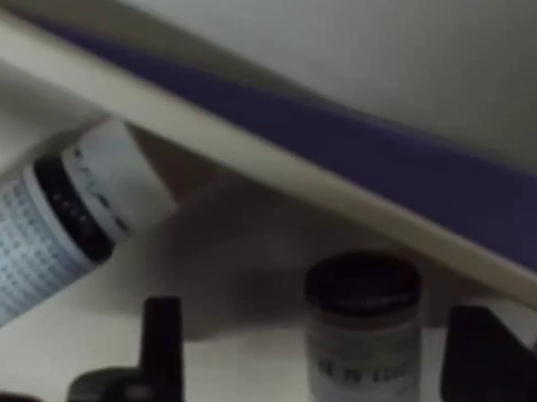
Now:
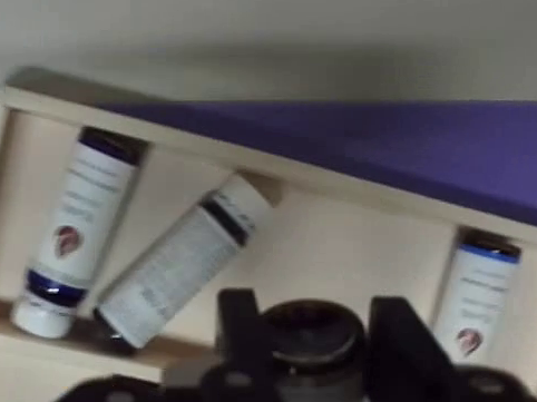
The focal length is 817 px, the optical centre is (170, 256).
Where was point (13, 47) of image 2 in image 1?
out of view
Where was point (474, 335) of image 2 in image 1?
out of view
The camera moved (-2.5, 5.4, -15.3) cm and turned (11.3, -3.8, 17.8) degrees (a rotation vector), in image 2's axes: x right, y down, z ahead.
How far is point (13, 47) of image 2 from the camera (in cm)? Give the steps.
Same point in image 1: out of view, so can't triangulate
Estimated depth ≈ 30.5 cm
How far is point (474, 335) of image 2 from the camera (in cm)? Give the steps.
Same point in image 1: out of view, so can't triangulate
Estimated depth ≈ 33.9 cm
